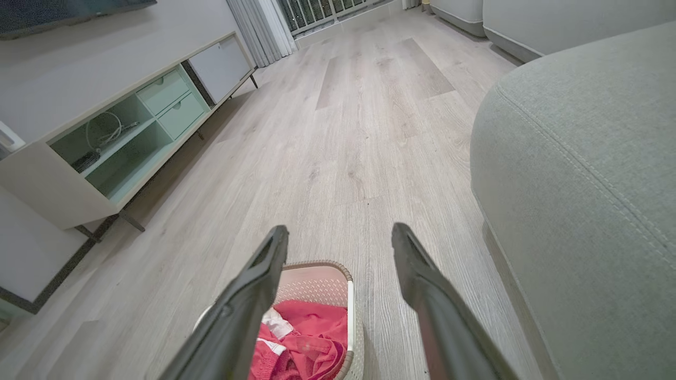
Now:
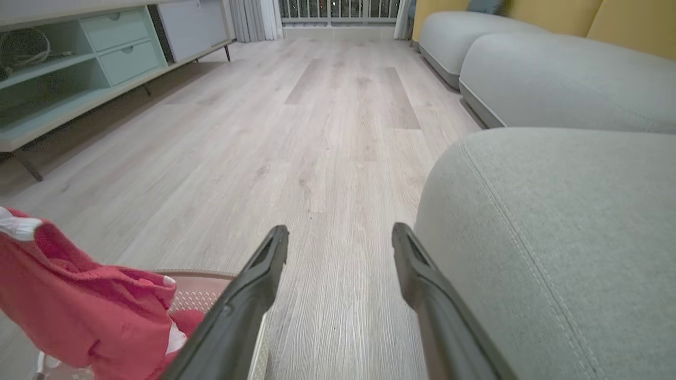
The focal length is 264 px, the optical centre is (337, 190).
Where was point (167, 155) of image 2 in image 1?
[232, 184]
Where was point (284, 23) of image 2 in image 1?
[295, 35]
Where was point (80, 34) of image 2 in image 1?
[139, 105]
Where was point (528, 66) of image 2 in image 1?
out of view
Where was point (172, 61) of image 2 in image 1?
[213, 104]
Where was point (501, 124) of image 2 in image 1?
[539, 55]
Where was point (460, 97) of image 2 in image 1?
[489, 43]
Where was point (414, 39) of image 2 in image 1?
[424, 2]
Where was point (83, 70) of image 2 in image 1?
[149, 134]
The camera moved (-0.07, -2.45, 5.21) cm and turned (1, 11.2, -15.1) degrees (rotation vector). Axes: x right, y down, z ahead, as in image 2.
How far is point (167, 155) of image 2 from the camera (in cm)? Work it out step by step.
In image 1: (232, 184)
Lens distortion: small
Without the rotation = (232, 184) rotated by (-1, -11.2, 15.1) degrees = (172, 151)
Disparity in x = 172 − 167 = 5 px, too small to triangulate
Depth by eye ≈ 111.5 cm
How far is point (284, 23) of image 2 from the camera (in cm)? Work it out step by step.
In image 1: (295, 35)
Lens distortion: small
Without the rotation = (295, 35) rotated by (-1, -11.2, 15.1) degrees = (285, 23)
Disparity in x = 285 − 284 = 1 px, too small to triangulate
Depth by eye ≈ 360.0 cm
